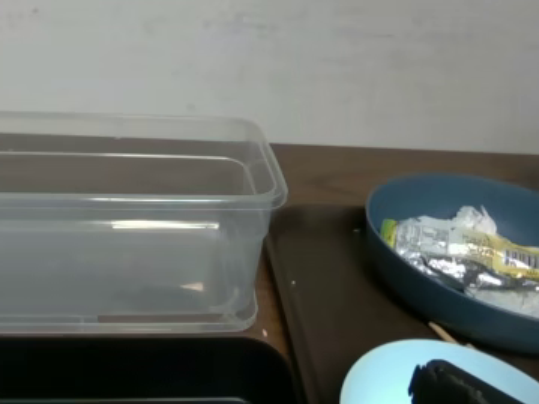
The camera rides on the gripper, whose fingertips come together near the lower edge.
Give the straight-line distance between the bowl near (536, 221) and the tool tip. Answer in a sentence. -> The distance separating the bowl near (536, 221) from the fingertips is 43.9 cm.
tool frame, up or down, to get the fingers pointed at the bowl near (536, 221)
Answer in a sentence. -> For pointing at the bowl near (536, 221), the required vertical shift in the end effector's frame is down.
